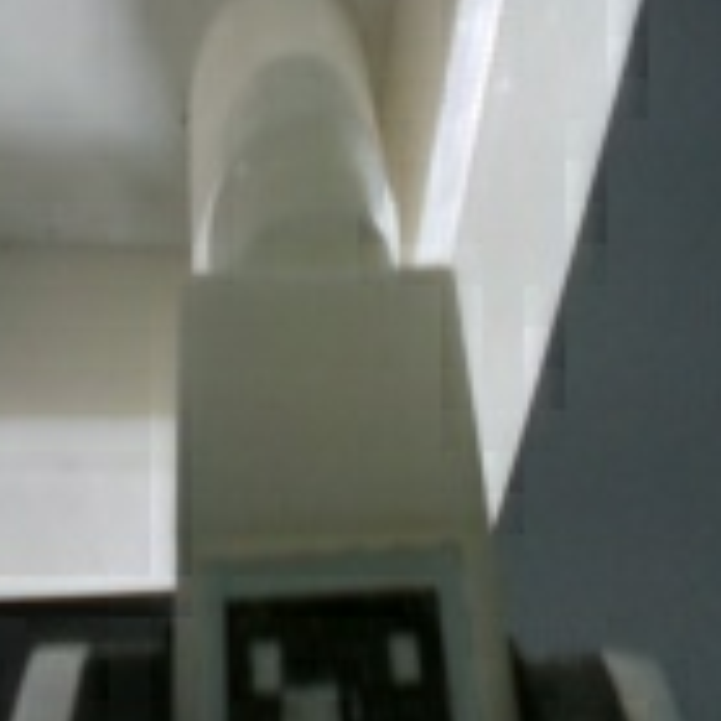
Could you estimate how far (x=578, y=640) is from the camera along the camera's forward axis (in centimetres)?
23.9

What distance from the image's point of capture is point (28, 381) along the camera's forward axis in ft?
0.423

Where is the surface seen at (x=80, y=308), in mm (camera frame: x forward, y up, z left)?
(138, 5, 48)

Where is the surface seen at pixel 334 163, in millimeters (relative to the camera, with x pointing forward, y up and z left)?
(97, 13, 3)

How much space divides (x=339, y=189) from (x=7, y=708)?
151 mm

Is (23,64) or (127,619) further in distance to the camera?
(127,619)

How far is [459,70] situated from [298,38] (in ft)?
0.083

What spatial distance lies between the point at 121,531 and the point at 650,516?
5.59 inches

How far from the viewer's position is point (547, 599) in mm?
228

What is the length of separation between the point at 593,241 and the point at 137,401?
0.099 m

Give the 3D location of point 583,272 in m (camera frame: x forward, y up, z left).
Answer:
(0.182, 0.011, -0.048)

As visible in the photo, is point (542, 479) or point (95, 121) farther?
point (542, 479)

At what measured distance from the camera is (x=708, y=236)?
0.607ft

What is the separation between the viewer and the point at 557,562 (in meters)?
0.222

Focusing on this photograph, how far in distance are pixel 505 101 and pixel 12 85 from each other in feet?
0.260

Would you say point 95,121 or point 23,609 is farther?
point 23,609

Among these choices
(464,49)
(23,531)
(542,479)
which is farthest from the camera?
(542,479)

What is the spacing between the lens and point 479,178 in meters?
0.127

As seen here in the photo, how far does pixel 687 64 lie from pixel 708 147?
0.015 meters

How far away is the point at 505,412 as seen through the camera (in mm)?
150

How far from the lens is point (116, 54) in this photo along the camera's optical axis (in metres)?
0.132

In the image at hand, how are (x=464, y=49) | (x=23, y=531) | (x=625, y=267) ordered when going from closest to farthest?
(x=464, y=49)
(x=23, y=531)
(x=625, y=267)

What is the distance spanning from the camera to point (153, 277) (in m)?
0.145
